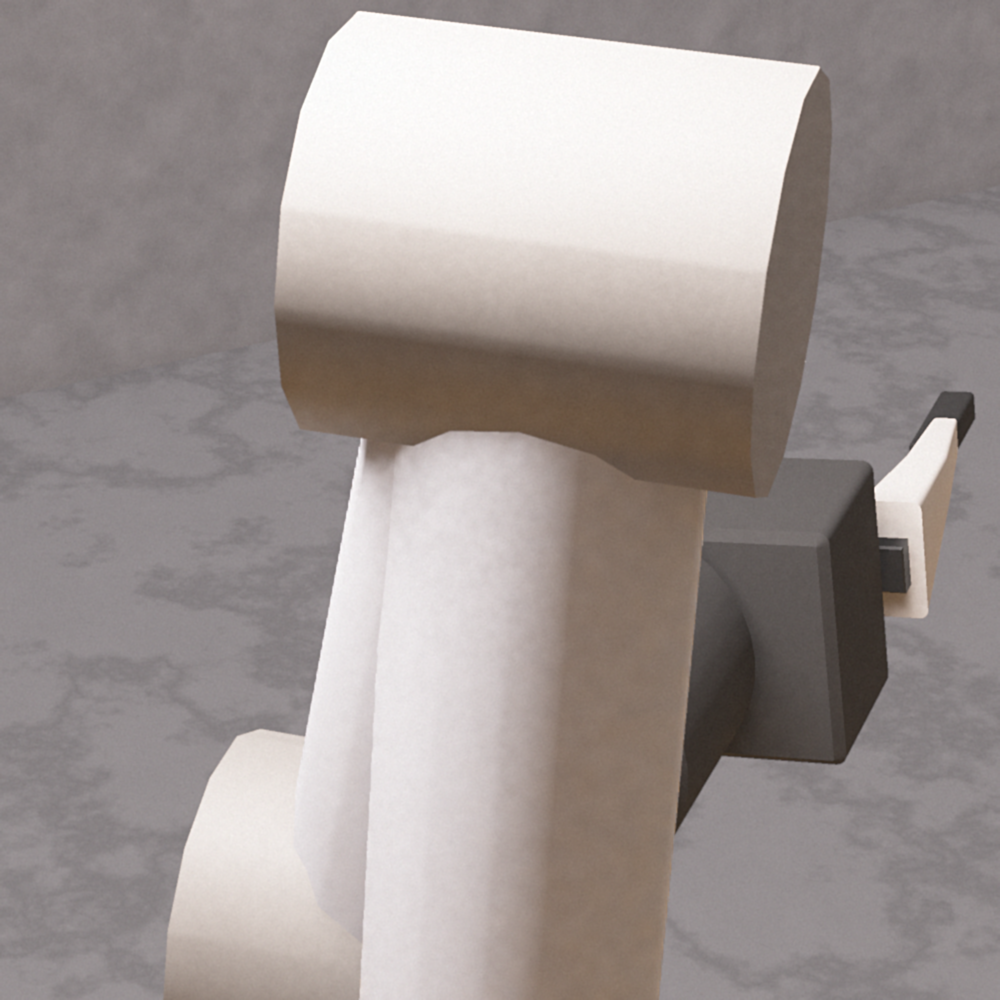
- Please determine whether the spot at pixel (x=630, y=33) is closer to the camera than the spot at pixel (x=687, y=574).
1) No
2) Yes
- 1) No
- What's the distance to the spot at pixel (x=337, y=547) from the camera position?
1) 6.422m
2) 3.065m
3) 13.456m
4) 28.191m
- 2) 3.065m
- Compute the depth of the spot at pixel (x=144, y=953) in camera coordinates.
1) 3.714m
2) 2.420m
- 2) 2.420m
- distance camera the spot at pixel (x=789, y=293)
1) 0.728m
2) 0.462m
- 2) 0.462m
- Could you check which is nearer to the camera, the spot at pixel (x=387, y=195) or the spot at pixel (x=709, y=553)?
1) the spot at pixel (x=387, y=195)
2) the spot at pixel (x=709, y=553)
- 1) the spot at pixel (x=387, y=195)
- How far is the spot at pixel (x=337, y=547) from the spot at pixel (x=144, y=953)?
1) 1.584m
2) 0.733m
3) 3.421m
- 2) 0.733m
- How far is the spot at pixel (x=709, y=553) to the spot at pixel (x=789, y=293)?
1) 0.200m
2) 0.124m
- 1) 0.200m
